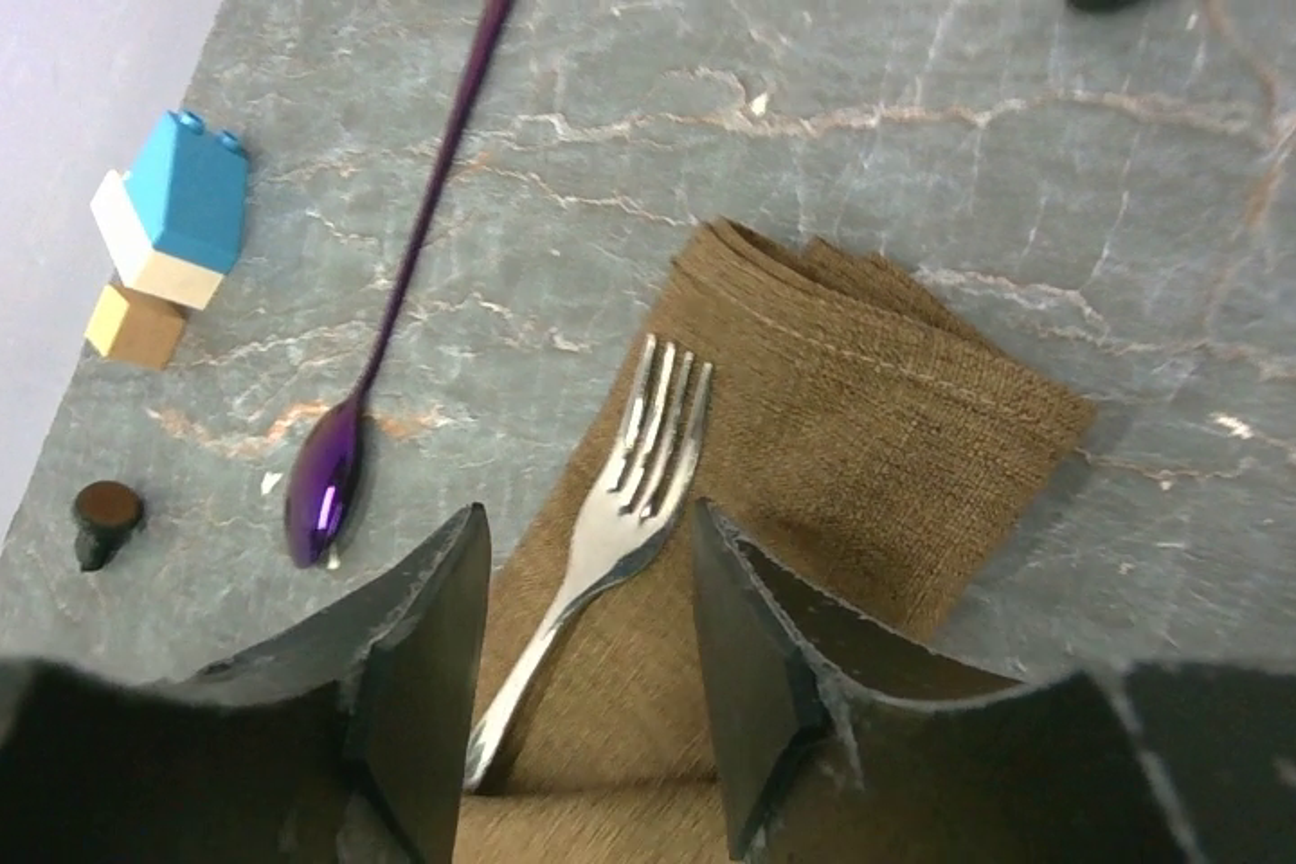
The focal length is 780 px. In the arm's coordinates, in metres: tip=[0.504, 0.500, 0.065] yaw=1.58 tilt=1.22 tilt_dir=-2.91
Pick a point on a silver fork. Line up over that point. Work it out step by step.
Silver fork: pixel (630, 508)
Spot straight below the gripper: (655, 538)
Error right in the picture ~ -0.006 m
Error up in the picture ~ 0.007 m
Picture right, in the arm's axes = (cos(yaw), sin(yaw)) = (cos(1.58), sin(1.58)) = (-0.009, 1.000)
Picture up, in the arm's axes = (-sin(yaw), cos(yaw)) = (-1.000, -0.009)
Move = error right * picture right + error up * picture up = -0.006 * (-0.009, 1.000) + 0.007 * (-1.000, -0.009) = (-0.007, -0.006) m
Target = tip + move = (0.504, 0.500) + (-0.007, -0.006) = (0.497, 0.494) m
Length of the move = sqrt((-0.007)**2 + (-0.006)**2) = 0.009 m
Lined up already (within 0.02 m)? 0.009 < 0.02, so yes
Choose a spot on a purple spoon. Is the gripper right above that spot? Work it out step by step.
Purple spoon: pixel (328, 463)
Spot straight below the gripper: (655, 538)
Error right in the picture ~ -0.121 m
Error up in the picture ~ 0.034 m
Picture right, in the arm's axes = (cos(yaw), sin(yaw)) = (cos(1.58), sin(1.58)) = (-0.009, 1.000)
Picture up, in the arm's axes = (-sin(yaw), cos(yaw)) = (-1.000, -0.009)
Move = error right * picture right + error up * picture up = -0.121 * (-0.009, 1.000) + 0.034 * (-1.000, -0.009) = (-0.033, -0.121) m
Target = tip + move = (0.504, 0.500) + (-0.033, -0.121) = (0.471, 0.379) m
Length of the move = sqrt((-0.033)**2 + (-0.121)**2) = 0.125 m
Lined up (within 0.02 m)? 0.125 >= 0.02, so no
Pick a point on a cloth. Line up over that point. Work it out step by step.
Cloth: pixel (890, 436)
Spot straight below the gripper: (655, 538)
Error right in the picture ~ 0.055 m
Error up in the picture ~ 0.011 m
Picture right, in the arm's axes = (cos(yaw), sin(yaw)) = (cos(1.58), sin(1.58)) = (-0.009, 1.000)
Picture up, in the arm's axes = (-sin(yaw), cos(yaw)) = (-1.000, -0.009)
Move = error right * picture right + error up * picture up = 0.055 * (-0.009, 1.000) + 0.011 * (-1.000, -0.009) = (-0.011, 0.055) m
Target = tip + move = (0.504, 0.500) + (-0.011, 0.055) = (0.493, 0.555) m
Length of the move = sqrt((-0.011)**2 + 0.055**2) = 0.056 m
Lined up already (within 0.02 m)? 0.056 >= 0.02, so no
